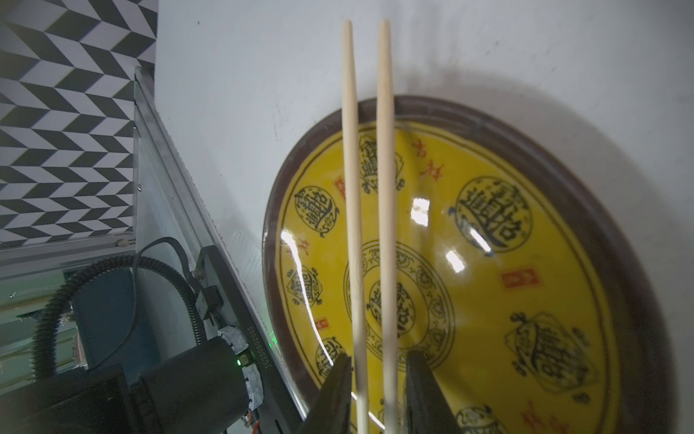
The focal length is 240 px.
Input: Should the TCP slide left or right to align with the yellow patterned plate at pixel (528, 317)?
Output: right
